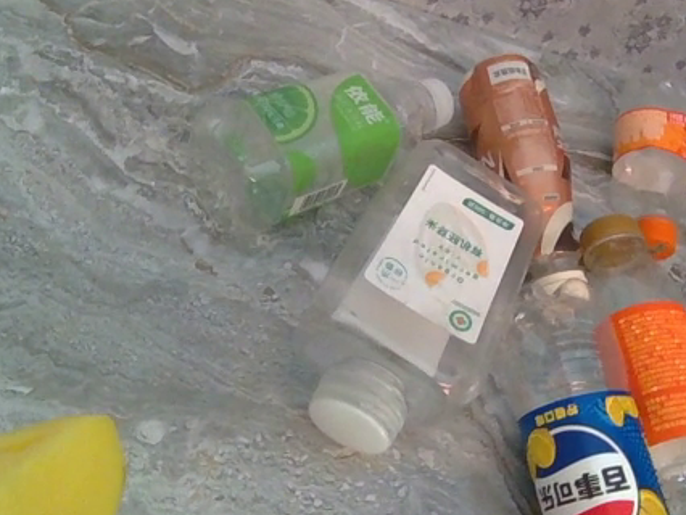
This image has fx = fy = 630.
> Scanning the image from right to left, would you reach the blue-labelled bottle located at (590,462) before or after the gripper?
Before
> After the blue-labelled bottle located at (590,462) and the white-labelled bottle located at (409,311) trade places, the white-labelled bottle located at (409,311) ends up on which side of where it started in the image, right or left?
Right
